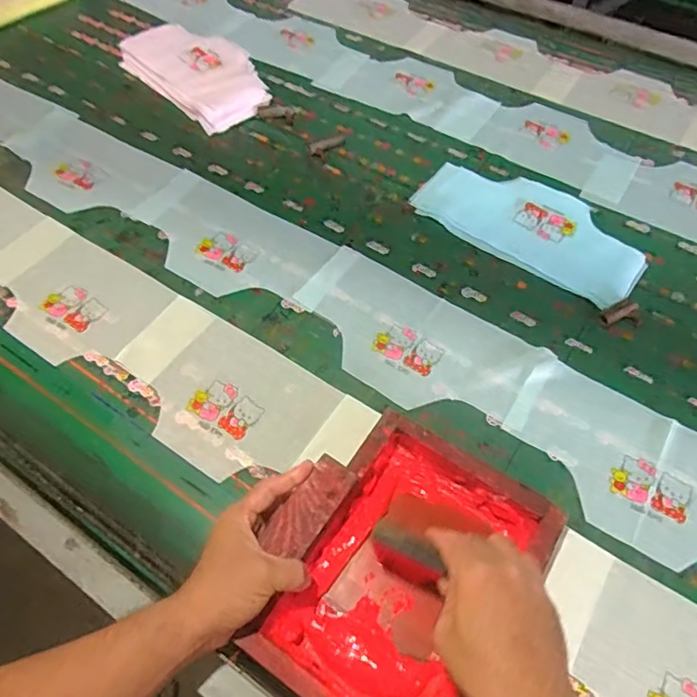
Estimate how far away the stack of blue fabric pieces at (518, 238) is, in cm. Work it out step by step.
Edge pixels: (432, 176), (639, 281)
Actual size ≈ 34.1 cm
Size in pixels = sqrt((639 - 432)^2 + (281 - 176)^2) = 232 px
Focal length ≈ 530 px
Depth = focal length * actual size / size in pixels = 530 * 34.1 / 232 = 77.9 cm
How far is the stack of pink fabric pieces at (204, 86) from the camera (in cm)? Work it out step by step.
Edge pixels: (139, 32), (251, 118)
Actual size ≈ 25.9 cm
Size in pixels = sqrt((251 - 139)^2 + (118 - 32)^2) = 141 px
Depth = focal length * actual size / size in pixels = 530 * 25.9 / 141 = 97.4 cm
